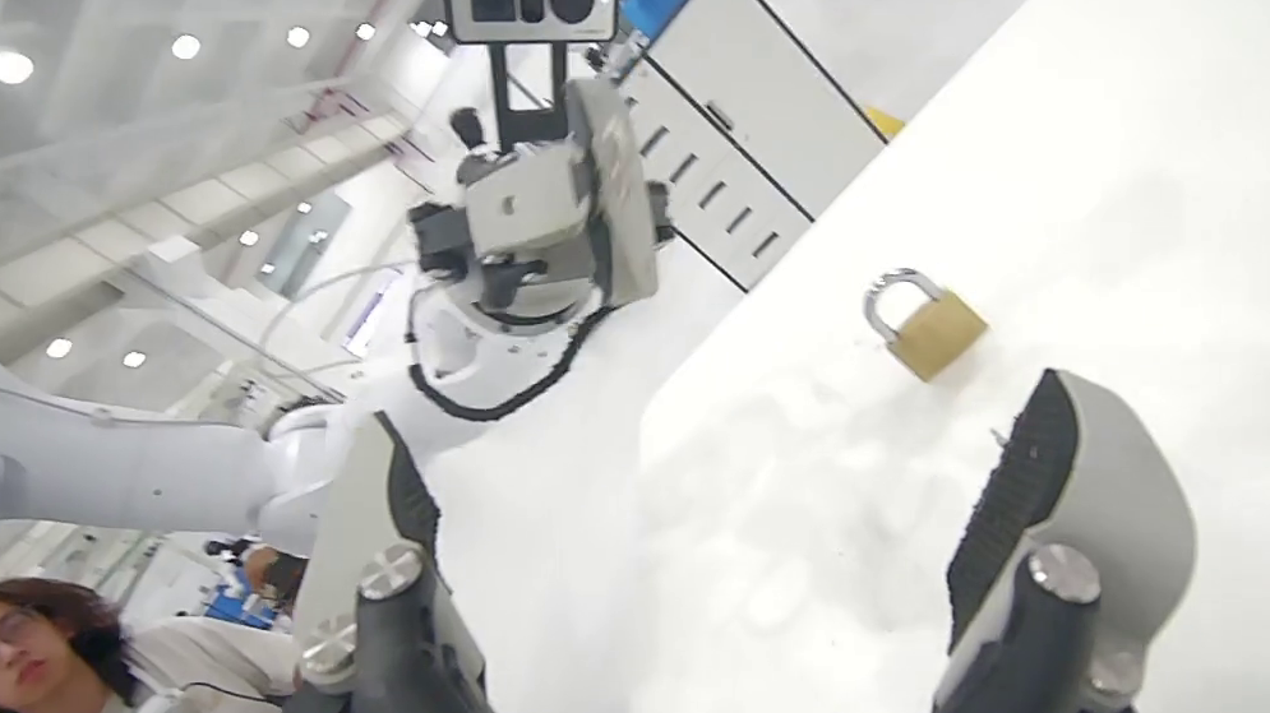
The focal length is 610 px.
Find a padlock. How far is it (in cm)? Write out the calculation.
Location: (945, 328)
Endpoints: (889, 347), (946, 290)
Span in the image = sqrt((946 - 889)^2 + (347 - 290)^2) = 81 px
Physical span: about 4.0 cm
Distance = focal length * physical span / span in the image = 610 * 4.0 / 81 = 30.1 cm
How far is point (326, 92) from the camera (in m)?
5.513
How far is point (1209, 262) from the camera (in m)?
0.238
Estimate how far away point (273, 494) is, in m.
0.463
